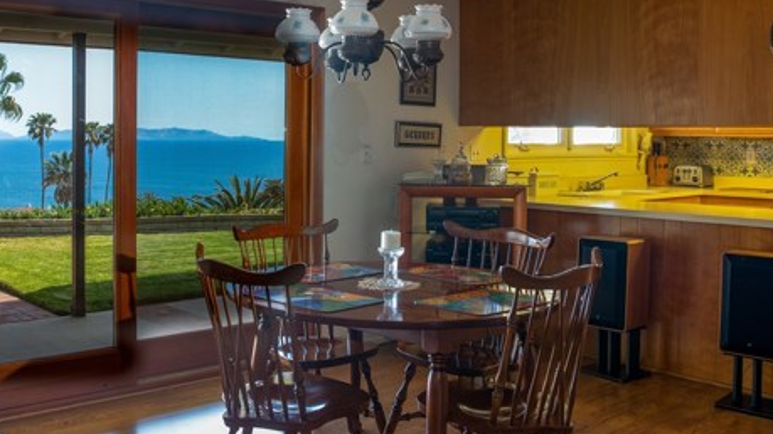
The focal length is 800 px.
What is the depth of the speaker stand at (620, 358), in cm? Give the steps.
Edge pixels: (584, 372), (647, 372)
True size ≈ 34.4 cm
Size in pixels = 647 - 584 = 63 px
Depth = focal length · true size / size in pixels = 800 · 34.4 / 63 = 436.8 cm
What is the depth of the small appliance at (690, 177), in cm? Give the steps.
Edge pixels: (672, 175), (713, 177)
True size ≈ 34.6 cm
Size in pixels = √((713 - 672)² + (177 - 175)²) = 41 px
Depth = focal length · true size / size in pixels = 800 · 34.6 / 41 = 675.1 cm
